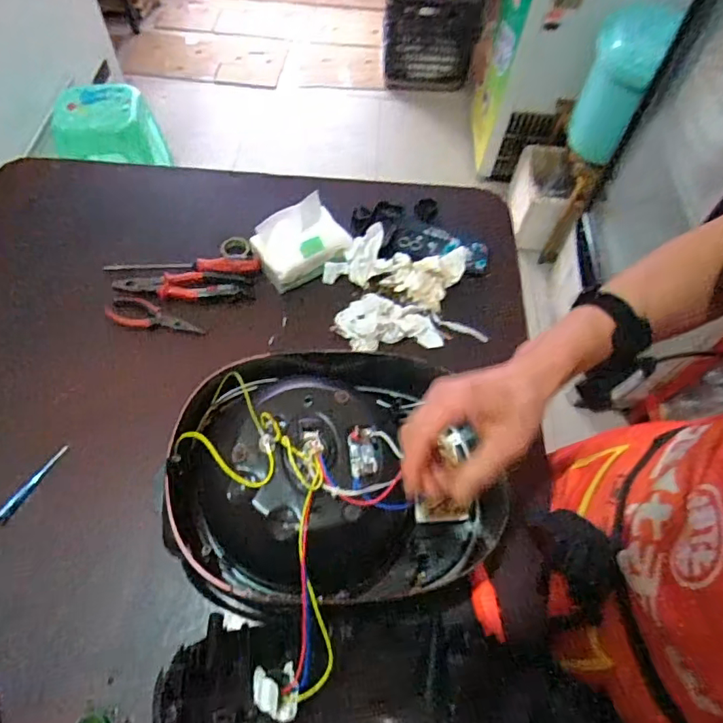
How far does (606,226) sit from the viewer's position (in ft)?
5.561

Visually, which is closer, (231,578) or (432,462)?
(432,462)

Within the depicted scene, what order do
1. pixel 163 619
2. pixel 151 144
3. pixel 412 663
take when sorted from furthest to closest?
pixel 151 144, pixel 163 619, pixel 412 663

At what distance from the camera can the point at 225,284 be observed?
803mm

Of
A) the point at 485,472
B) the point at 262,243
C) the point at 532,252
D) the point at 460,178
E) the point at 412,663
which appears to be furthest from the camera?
the point at 460,178

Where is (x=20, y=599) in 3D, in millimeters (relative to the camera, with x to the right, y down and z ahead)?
(-402, 280, 579)

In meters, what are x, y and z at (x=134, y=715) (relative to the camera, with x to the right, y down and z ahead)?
(-0.242, 0.378, 0.522)

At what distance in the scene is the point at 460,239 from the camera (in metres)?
0.890

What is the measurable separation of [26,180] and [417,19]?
6.496 feet

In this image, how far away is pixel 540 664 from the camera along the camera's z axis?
1.531 ft

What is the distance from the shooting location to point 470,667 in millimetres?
475

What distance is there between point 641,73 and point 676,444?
144.4 cm

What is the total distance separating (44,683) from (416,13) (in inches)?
101.81

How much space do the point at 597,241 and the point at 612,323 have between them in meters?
1.469

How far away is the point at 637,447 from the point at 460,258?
1.436 feet

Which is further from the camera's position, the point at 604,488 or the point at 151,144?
the point at 151,144

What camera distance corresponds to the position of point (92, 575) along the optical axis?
60.1 cm

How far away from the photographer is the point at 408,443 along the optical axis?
0.402m

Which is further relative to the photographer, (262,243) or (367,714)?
(262,243)

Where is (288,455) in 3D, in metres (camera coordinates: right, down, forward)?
(-0.069, 0.089, 0.470)

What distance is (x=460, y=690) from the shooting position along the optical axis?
456mm

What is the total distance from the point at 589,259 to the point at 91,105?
166.0cm

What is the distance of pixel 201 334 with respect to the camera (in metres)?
0.767
